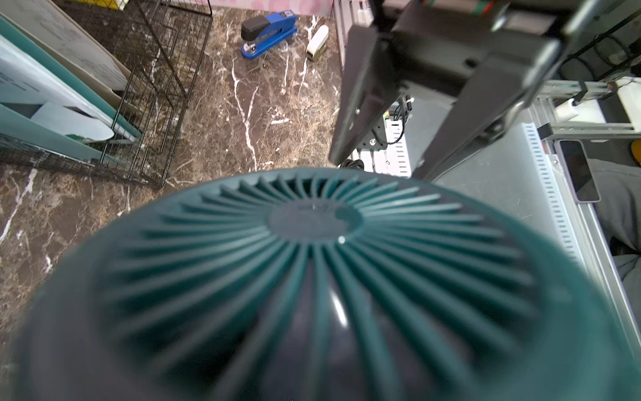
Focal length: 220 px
far object pixel [120, 116] vs pixel [546, 62] ... Pixel [120, 116].
depth to pixel [153, 24] ... 49.5 cm.
depth of pixel [292, 27] ... 53.6 cm.
d_depth(pixel [132, 16], pixel [437, 134]) ... 37.6 cm.
pixel [224, 22] distance from lens ... 52.4 cm.
true distance pixel [546, 62] to pixel [292, 27] ... 57.3 cm.
